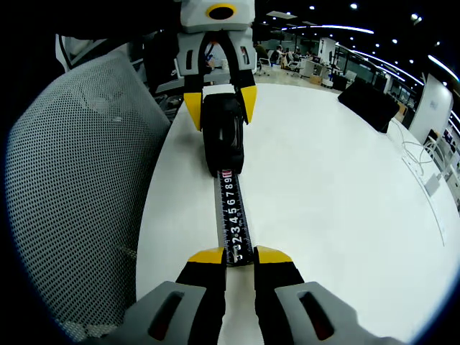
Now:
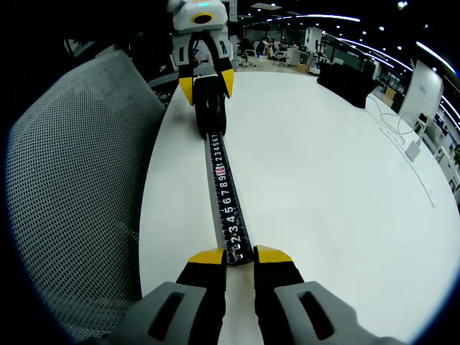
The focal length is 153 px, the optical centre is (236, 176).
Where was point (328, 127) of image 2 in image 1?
[354, 161]
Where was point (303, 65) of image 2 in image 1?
[316, 76]
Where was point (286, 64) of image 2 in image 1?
[299, 75]
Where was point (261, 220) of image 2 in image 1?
hidden
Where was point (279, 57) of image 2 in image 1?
[292, 67]
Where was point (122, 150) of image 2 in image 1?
[114, 179]
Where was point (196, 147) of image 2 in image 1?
[203, 184]
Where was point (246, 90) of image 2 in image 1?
[264, 106]
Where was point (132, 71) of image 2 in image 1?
[133, 76]
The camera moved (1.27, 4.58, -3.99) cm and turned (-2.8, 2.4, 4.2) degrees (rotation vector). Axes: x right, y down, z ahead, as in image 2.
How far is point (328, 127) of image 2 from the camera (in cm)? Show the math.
Match in image 1: (354, 161)
Lens distortion: too large to triangulate
Depth ≈ 25.6 cm
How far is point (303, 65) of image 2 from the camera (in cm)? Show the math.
Match in image 1: (316, 76)
Lens distortion: too large to triangulate
Depth ≈ 334.1 cm
